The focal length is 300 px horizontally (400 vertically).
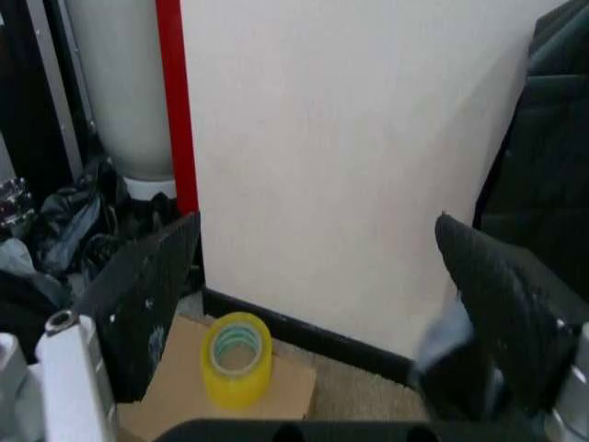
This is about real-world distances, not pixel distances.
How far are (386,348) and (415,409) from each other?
0.095m

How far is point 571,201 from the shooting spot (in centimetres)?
35.2

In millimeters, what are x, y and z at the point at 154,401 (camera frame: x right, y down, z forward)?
(-225, 211, 477)

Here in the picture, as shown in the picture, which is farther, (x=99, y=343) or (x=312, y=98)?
(x=312, y=98)

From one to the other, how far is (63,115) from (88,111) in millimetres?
287

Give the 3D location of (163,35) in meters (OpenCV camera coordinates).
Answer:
(-0.281, -0.308, 0.635)

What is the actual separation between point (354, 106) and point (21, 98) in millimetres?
761

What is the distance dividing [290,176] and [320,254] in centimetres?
12.2

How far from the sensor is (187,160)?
74.1 cm

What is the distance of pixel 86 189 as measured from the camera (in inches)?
30.74

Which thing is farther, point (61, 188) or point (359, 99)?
point (61, 188)

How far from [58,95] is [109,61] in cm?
14.7

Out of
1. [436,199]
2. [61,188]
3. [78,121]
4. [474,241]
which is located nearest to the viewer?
[474,241]

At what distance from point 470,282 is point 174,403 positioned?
494 millimetres

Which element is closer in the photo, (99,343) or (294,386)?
(99,343)

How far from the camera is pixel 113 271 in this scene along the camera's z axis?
0.087 meters

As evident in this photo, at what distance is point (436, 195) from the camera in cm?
44.3

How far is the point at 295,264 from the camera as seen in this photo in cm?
57.3

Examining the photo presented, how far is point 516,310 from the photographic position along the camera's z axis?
0.268 ft

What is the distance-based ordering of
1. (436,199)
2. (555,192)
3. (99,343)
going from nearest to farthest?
(99,343) < (555,192) < (436,199)

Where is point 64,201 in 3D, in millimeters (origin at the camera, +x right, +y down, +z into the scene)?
(-581, -48, 747)

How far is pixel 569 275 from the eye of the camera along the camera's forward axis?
1.286 ft

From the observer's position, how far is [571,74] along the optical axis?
0.303 meters
